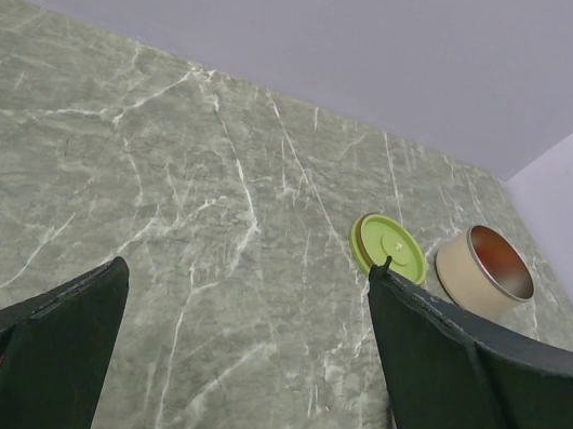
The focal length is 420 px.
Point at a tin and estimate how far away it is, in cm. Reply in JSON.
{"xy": [483, 271], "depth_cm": 51.2}
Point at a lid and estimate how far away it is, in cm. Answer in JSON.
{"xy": [389, 246], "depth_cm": 53.3}
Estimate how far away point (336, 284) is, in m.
0.464
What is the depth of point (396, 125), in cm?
74.5
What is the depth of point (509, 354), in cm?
7.2
